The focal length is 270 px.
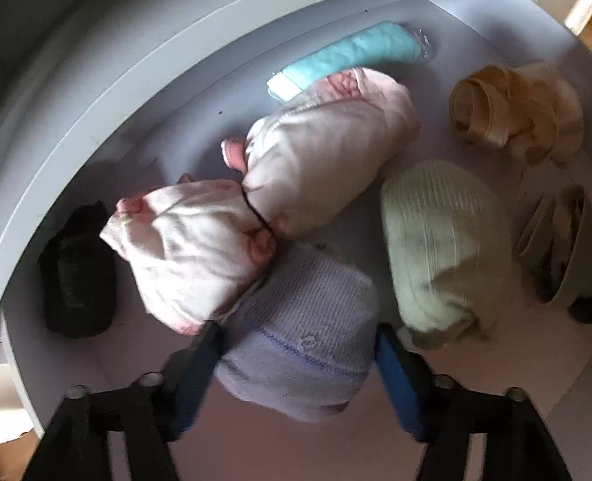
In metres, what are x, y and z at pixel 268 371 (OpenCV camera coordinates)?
(-0.011, 0.052, 0.100)

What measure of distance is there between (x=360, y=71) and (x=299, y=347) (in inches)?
5.16

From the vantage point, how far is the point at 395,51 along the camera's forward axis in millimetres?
151

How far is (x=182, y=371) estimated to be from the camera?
0.07m

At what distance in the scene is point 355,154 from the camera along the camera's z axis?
0.364 ft

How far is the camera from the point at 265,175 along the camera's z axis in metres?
0.11

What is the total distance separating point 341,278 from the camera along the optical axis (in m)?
0.11

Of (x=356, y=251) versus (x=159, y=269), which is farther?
(x=356, y=251)

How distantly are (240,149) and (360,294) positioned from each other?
0.277 feet

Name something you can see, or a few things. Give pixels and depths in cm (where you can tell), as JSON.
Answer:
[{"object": "pale green sock roll", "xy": [441, 245]}, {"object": "lilac sock roll", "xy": [304, 334], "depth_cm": 10.0}, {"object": "teal roll", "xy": [352, 54], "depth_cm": 14.6}]

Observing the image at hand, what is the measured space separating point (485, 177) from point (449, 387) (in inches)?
6.01

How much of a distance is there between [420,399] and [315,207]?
0.271ft

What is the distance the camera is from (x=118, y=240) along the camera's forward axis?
10.7 centimetres

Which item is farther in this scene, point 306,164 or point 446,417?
point 306,164

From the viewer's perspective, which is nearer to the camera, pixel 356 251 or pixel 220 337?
pixel 220 337

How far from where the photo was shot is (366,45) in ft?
0.48

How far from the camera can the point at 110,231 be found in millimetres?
108

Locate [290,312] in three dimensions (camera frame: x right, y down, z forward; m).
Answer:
(-0.002, 0.028, 0.104)
